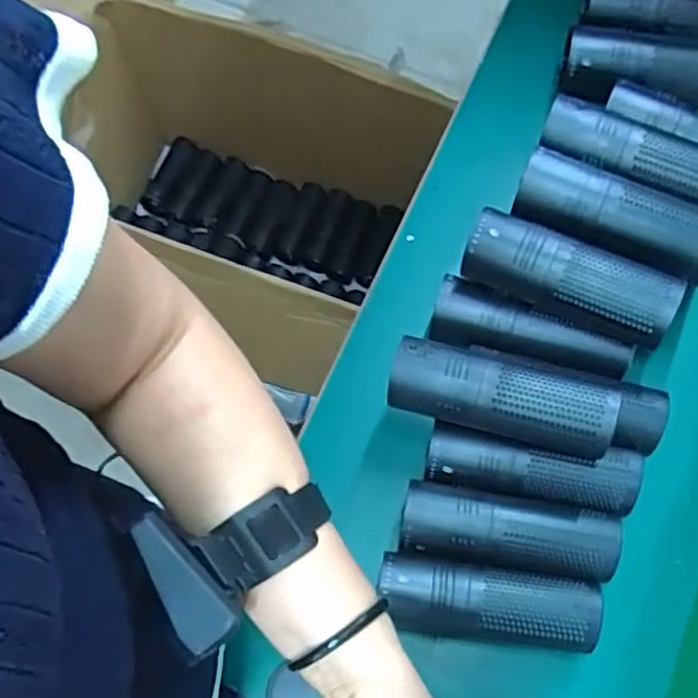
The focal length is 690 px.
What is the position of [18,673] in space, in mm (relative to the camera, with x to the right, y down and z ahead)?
(-90, 90, 180)

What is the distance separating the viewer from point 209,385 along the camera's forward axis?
336mm

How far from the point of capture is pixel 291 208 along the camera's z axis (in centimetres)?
145.8

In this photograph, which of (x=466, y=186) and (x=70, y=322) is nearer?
(x=70, y=322)

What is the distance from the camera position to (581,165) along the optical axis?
1.865ft

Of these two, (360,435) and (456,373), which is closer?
(456,373)

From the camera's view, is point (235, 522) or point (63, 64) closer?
point (63, 64)

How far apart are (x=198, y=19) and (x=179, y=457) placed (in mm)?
1107

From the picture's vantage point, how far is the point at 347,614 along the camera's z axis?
1.060 ft

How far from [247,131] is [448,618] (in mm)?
1171

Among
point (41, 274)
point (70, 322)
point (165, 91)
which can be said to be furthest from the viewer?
point (165, 91)

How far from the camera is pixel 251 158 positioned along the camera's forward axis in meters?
1.499

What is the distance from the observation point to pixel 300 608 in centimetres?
32.1

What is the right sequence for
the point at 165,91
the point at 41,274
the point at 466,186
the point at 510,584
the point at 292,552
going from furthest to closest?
1. the point at 165,91
2. the point at 466,186
3. the point at 510,584
4. the point at 292,552
5. the point at 41,274

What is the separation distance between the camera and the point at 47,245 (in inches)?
9.32

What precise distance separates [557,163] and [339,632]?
16.16 inches

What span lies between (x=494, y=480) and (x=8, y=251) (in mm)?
384

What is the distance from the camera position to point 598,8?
2.410ft

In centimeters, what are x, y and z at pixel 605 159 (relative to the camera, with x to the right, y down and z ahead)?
(21.0, -14.2, 58.5)

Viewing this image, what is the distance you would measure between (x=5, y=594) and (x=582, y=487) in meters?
0.422

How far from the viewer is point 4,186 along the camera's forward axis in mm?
221

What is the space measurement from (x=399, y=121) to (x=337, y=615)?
1.085 m

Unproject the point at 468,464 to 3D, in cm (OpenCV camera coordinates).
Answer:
(9.4, 9.3, 51.6)
